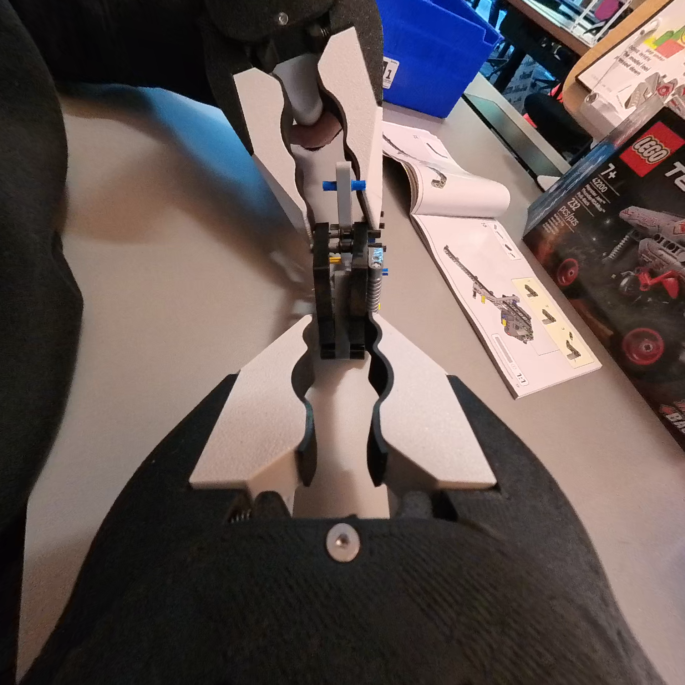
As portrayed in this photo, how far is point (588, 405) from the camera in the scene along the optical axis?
241 mm

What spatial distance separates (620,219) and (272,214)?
314mm

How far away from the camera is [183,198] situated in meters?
0.209

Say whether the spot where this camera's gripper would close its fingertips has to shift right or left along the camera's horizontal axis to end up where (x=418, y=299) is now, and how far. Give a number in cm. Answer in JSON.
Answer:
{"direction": "right", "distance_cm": 6.3}

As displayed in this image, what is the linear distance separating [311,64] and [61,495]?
0.258m

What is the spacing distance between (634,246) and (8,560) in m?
0.448

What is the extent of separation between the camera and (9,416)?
11.0 cm

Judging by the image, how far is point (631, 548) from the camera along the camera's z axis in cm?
18.7

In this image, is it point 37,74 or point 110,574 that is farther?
point 37,74

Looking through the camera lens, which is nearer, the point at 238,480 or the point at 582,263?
the point at 238,480

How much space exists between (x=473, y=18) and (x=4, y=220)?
59.4 centimetres

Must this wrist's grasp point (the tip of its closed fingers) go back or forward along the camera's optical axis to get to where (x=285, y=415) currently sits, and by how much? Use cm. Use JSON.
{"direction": "back", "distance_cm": 7.4}

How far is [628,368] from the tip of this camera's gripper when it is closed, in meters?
0.303

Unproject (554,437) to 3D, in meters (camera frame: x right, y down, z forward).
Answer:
(0.157, 0.070, 0.213)

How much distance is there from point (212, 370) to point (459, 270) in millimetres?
230

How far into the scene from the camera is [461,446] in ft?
0.232

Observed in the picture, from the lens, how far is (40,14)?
18.4cm

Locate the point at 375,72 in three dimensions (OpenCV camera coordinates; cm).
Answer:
(1.7, -14.4, 15.4)

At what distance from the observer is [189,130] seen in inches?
9.72

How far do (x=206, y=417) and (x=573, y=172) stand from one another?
44.6cm

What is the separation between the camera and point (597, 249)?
0.929ft

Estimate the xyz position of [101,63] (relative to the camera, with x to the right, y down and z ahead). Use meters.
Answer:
(-0.176, -0.204, 0.210)

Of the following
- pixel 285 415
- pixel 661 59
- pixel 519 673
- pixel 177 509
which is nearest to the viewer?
pixel 519 673

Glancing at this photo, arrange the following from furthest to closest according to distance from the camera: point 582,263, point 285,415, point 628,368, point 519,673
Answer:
point 582,263, point 628,368, point 285,415, point 519,673

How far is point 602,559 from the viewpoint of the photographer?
17.7 cm

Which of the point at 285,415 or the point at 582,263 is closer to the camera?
the point at 285,415

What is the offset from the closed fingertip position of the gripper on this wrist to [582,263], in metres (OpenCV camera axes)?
(0.247, -0.067, 0.143)
